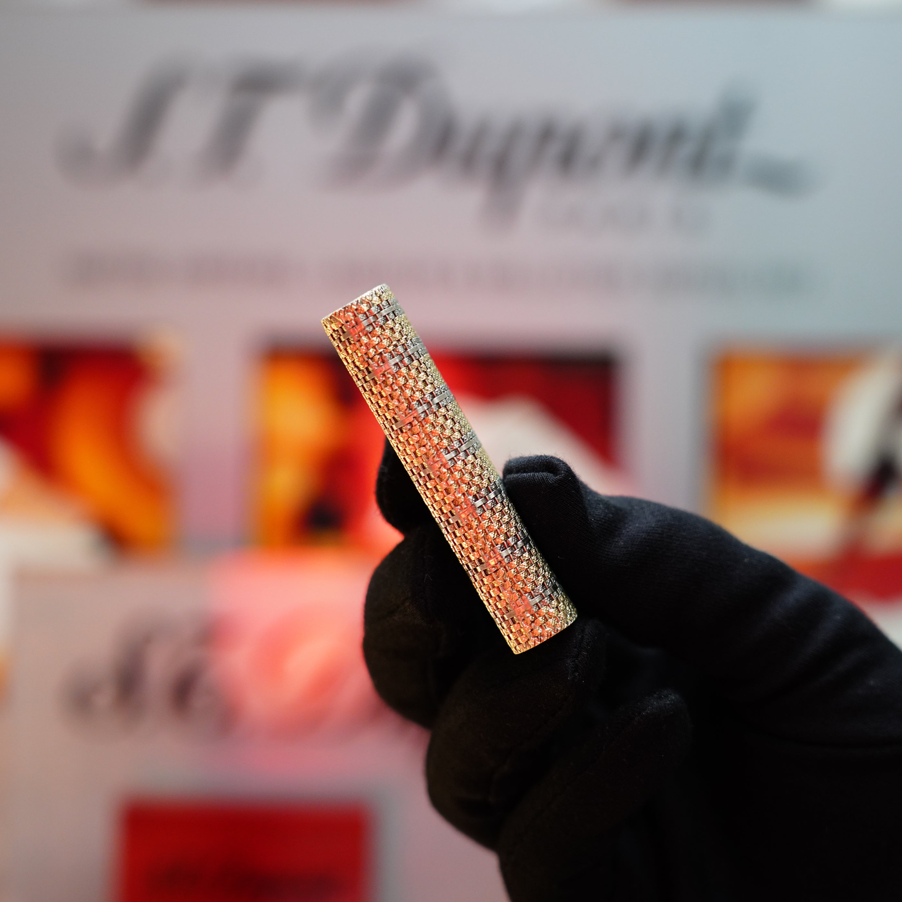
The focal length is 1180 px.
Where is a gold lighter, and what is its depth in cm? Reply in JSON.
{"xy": [450, 466], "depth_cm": 21.1}
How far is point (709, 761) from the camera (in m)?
0.252
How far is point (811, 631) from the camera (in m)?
0.234
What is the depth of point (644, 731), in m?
0.222
